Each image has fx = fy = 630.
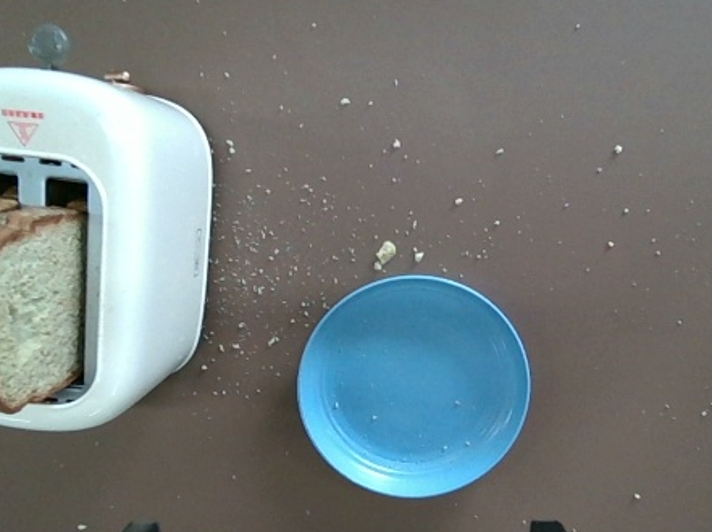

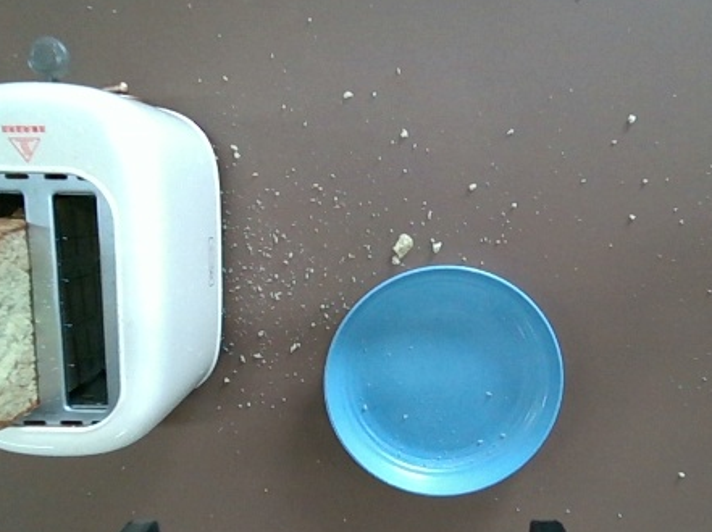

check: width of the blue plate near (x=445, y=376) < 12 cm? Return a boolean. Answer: False
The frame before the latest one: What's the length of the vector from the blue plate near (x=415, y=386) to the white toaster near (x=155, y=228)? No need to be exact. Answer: A string stretched from the blue plate near (x=415, y=386) to the white toaster near (x=155, y=228) would measure 26 cm.
